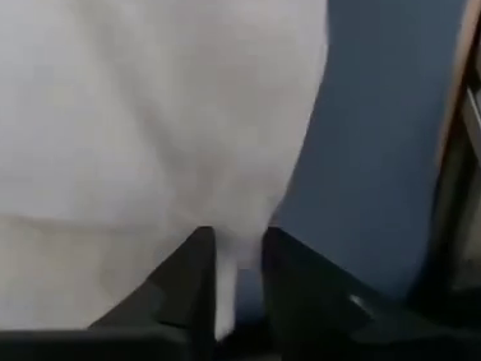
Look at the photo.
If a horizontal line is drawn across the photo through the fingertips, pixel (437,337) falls below it.
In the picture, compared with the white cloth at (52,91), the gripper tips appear lower.
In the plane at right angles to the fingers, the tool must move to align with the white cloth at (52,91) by 4.9 centimeters left and 3.9 centimeters up.
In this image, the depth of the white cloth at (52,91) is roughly 11.0 centimeters.
